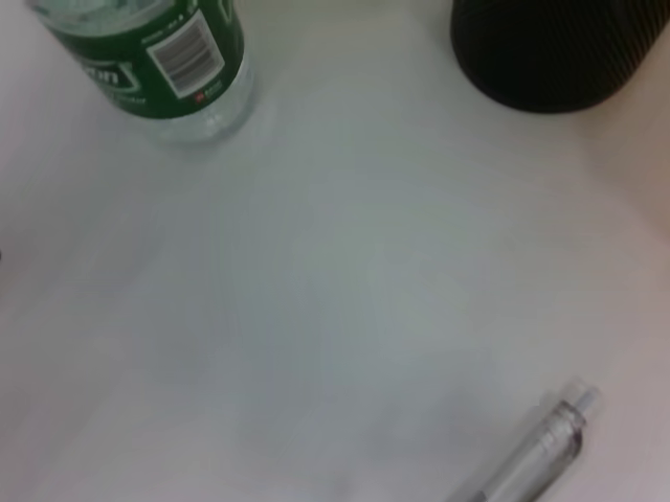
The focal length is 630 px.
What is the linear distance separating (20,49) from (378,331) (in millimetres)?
204

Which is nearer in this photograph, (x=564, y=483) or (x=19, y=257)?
(x=564, y=483)

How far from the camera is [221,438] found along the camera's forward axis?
23.2cm

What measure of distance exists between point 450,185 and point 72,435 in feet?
0.563

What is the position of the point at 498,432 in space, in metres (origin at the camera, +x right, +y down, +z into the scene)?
(0.055, 0.063, 0.224)

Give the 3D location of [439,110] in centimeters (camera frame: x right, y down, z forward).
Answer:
(4.0, -5.9, 26.2)

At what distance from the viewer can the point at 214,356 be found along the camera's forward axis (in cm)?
24.0

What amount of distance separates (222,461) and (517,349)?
0.374 feet

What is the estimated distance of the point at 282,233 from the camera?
0.252m

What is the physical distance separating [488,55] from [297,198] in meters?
0.092

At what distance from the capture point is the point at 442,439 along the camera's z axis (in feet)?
0.738

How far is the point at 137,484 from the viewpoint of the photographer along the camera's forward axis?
230mm

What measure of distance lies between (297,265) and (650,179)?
140 millimetres

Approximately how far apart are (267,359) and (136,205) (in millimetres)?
85

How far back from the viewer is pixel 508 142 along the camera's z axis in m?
0.255

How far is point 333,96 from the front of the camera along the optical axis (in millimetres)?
267

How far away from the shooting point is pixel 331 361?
23.6 centimetres

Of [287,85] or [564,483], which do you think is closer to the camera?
[564,483]

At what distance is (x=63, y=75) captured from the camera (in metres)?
0.280

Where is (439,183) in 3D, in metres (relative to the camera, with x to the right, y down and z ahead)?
(0.039, -0.028, 0.252)

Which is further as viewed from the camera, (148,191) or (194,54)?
(148,191)
